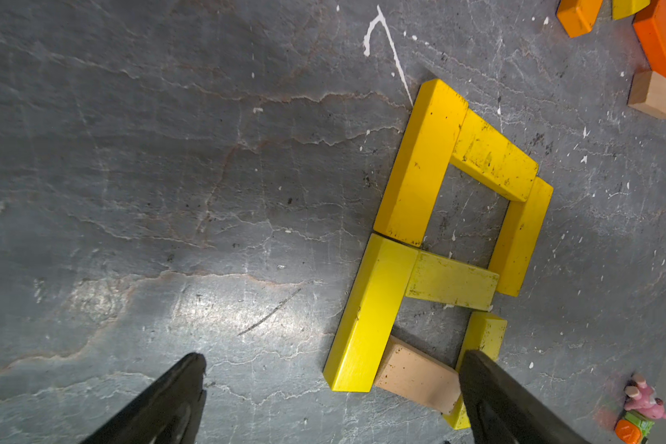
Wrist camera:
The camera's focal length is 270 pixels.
Which one is closer to the lens, the yellow building block seen at <486, 155> or the tan block seen at <655, 95>, in this image?
The yellow building block
Can you estimate how long the crosswise yellow block seen at <524, 218> is (mm)?
90mm
Grasp planning: width of the crosswise yellow block seen at <524, 218> (mm)?
32mm
Which is farther from the spot the photo was taken from, the crosswise yellow block seen at <524, 218> or the small pink toy?
The small pink toy
